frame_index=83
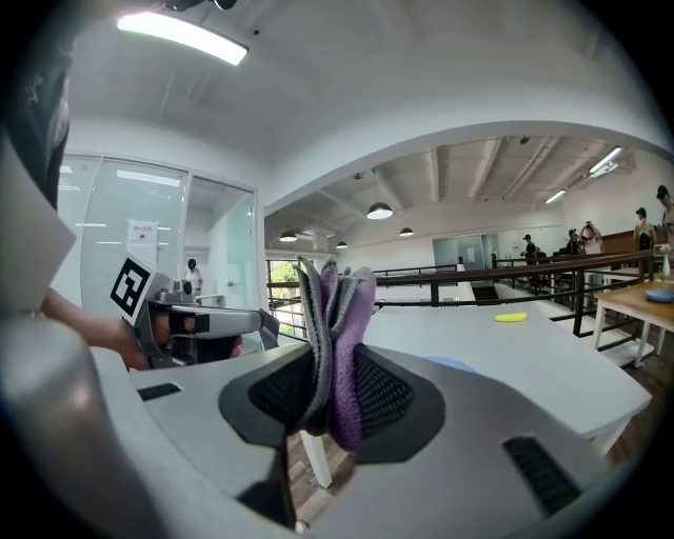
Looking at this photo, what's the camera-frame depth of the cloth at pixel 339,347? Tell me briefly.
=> I'd estimate 0.10 m.
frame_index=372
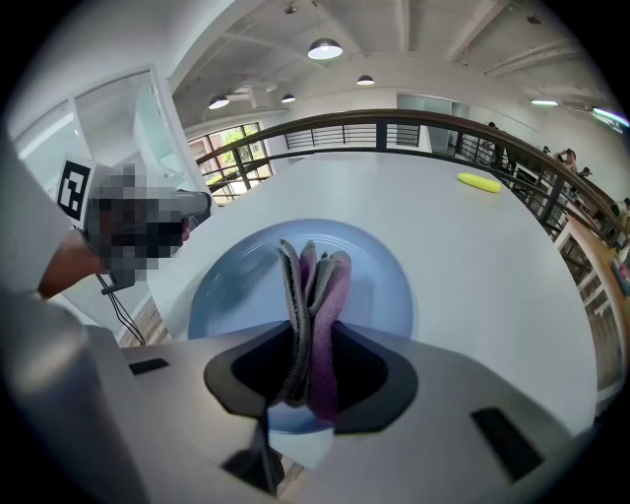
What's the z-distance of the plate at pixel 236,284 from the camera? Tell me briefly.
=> Roughly 0.19 m.
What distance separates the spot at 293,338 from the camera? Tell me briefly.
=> That's 0.09 m.
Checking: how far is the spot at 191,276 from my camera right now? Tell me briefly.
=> Close to 0.24 m.
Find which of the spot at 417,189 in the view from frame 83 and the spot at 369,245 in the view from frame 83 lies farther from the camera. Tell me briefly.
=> Probably the spot at 369,245 in the view from frame 83.
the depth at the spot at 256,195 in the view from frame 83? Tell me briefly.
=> Somewhere near 2.16 m.
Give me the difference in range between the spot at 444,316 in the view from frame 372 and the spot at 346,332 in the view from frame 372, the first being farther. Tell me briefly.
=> 0.05 m, approximately.
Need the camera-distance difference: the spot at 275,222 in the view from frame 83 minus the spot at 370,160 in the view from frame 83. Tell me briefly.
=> Just about 4.07 m.
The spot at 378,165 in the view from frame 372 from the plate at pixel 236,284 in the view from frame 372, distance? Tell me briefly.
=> About 0.62 m.
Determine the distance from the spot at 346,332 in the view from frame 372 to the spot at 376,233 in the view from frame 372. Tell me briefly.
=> I'd say 0.20 m.
